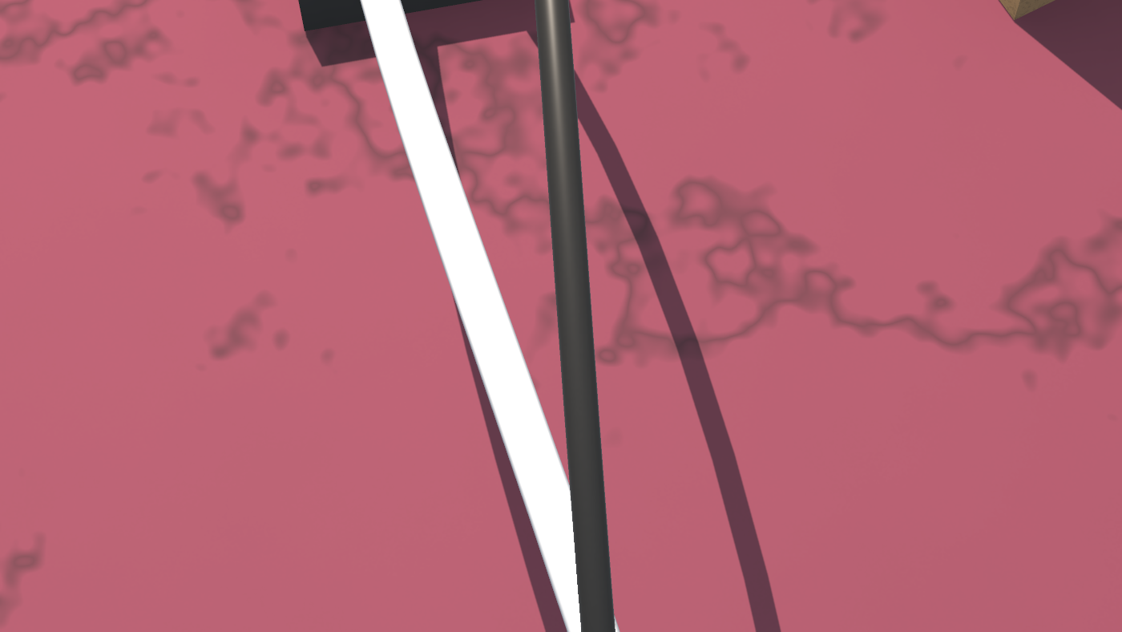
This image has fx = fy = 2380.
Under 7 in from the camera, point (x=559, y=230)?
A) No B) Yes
A
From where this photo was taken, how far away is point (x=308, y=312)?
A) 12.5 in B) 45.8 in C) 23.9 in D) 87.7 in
C
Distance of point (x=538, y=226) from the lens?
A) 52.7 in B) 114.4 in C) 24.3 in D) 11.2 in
C
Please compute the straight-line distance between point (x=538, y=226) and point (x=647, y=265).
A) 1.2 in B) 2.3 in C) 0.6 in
A
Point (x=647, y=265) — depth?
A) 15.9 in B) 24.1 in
B
